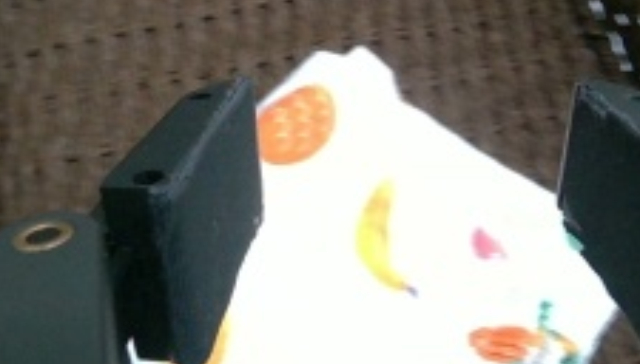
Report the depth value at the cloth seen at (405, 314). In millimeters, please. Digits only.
187
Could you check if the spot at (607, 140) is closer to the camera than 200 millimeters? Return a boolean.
True
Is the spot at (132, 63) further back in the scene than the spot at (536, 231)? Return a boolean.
True
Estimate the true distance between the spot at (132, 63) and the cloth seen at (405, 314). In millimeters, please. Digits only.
137
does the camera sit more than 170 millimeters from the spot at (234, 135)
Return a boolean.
False
